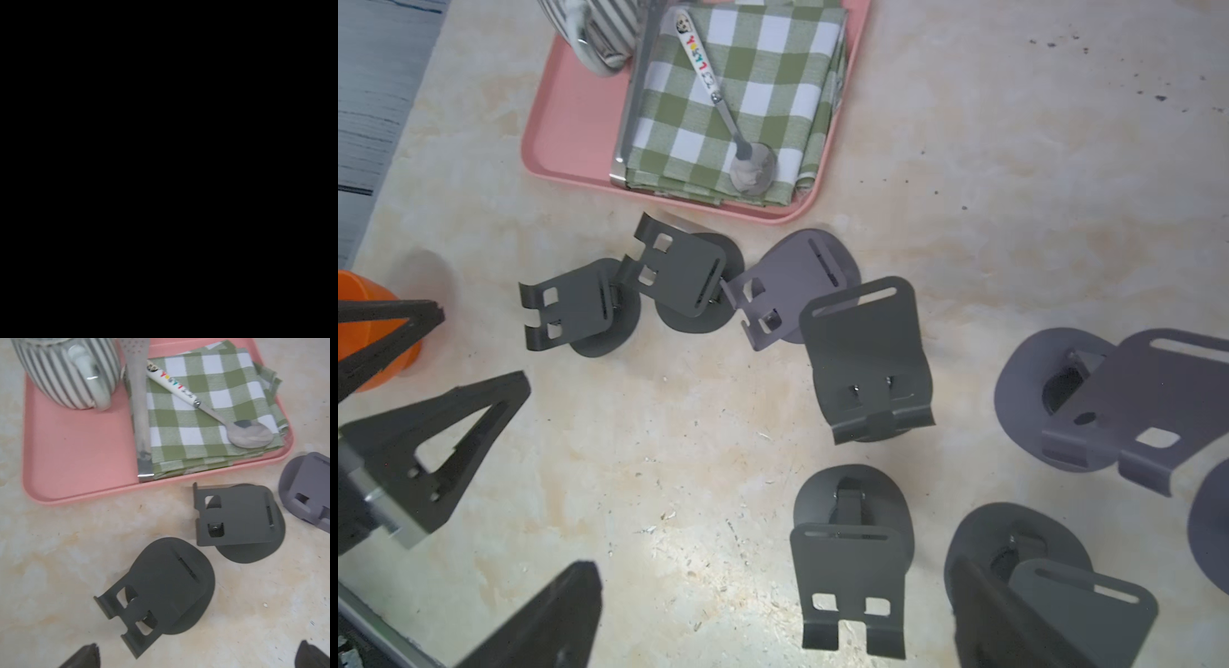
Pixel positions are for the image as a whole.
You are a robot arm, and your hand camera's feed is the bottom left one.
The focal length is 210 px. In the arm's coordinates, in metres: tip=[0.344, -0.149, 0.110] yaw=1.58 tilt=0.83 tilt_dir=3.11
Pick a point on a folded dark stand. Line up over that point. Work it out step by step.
Folded dark stand: pixel (161, 590)
Where the gripper would land: (186, 634)
Error right in the image ≈ -0.023 m
Error up in the image ≈ 0.034 m
Image right, in the arm's axes = (cos(yaw), sin(yaw)) = (cos(1.58), sin(1.58)) = (-0.009, 1.000)
Image up, in the arm's axes = (-sin(yaw), cos(yaw)) = (-1.000, -0.009)
Move = error right × image right + error up × image up = -0.023 × (-0.009, 1.000) + 0.034 × (-1.000, -0.009) = (-0.034, -0.023) m
Target = tip + move = (0.344, -0.149) + (-0.034, -0.023) = (0.310, -0.172) m
Length of the move = √((-0.034)² + (-0.023)²) = 0.041 m
Lined up before moving (within 0.02 m)? 0.041 ≥ 0.02, so no
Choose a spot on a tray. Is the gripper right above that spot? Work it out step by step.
Tray: pixel (112, 489)
Where the gripper would land: (186, 634)
Error right in the image ≈ -0.083 m
Error up in the image ≈ 0.137 m
Image right, in the arm's axes = (cos(yaw), sin(yaw)) = (cos(1.58), sin(1.58)) = (-0.009, 1.000)
Image up, in the arm's axes = (-sin(yaw), cos(yaw)) = (-1.000, -0.009)
Move = error right × image right + error up × image up = -0.083 × (-0.009, 1.000) + 0.137 × (-1.000, -0.009) = (-0.136, -0.084) m
Target = tip + move = (0.344, -0.149) + (-0.136, -0.084) = (0.208, -0.233) m
Length of the move = √((-0.136)² + (-0.084)²) = 0.160 m
Lined up (within 0.02 m)? 0.160 ≥ 0.02, so no
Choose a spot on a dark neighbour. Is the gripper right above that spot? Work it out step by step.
Dark neighbour: pixel (239, 519)
Where the gripper would land: (186, 634)
Error right in the image ≈ 0.049 m
Error up in the image ≈ 0.098 m
Image right, in the arm's axes = (cos(yaw), sin(yaw)) = (cos(1.58), sin(1.58)) = (-0.009, 1.000)
Image up, in the arm's axes = (-sin(yaw), cos(yaw)) = (-1.000, -0.009)
Move = error right × image right + error up × image up = 0.049 × (-0.009, 1.000) + 0.098 × (-1.000, -0.009) = (-0.098, 0.048) m
Target = tip + move = (0.344, -0.149) + (-0.098, 0.048) = (0.246, -0.101) m
Length of the move = √((-0.098)² + 0.048²) = 0.109 m
Lined up (within 0.02 m)? 0.109 ≥ 0.02, so no
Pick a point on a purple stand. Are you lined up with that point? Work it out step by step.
Purple stand: pixel (317, 492)
Where the gripper would land: (186, 634)
Error right in the image ≈ 0.132 m
Error up in the image ≈ 0.126 m
Image right, in the arm's axes = (cos(yaw), sin(yaw)) = (cos(1.58), sin(1.58)) = (-0.009, 1.000)
Image up, in the arm's axes = (-sin(yaw), cos(yaw)) = (-1.000, -0.009)
Move = error right × image right + error up × image up = 0.132 × (-0.009, 1.000) + 0.126 × (-1.000, -0.009) = (-0.127, 0.131) m
Target = tip + move = (0.344, -0.149) + (-0.127, 0.131) = (0.217, -0.018) m
Length of the move = √((-0.127)² + 0.131²) = 0.182 m
Lined up (within 0.02 m)? 0.182 ≥ 0.02, so no
